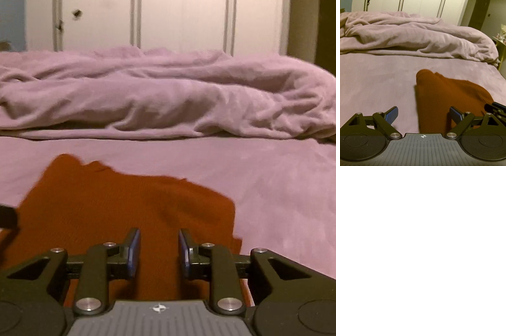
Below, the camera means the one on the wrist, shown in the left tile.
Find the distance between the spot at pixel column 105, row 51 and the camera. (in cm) 106.7 centimeters
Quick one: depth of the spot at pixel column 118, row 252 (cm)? 9.7 centimeters
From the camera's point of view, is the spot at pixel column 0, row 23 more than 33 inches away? Yes
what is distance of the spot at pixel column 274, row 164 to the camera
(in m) 0.384 meters
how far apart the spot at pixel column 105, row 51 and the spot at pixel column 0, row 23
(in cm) 155.6 centimeters
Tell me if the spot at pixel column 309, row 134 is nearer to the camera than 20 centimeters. No
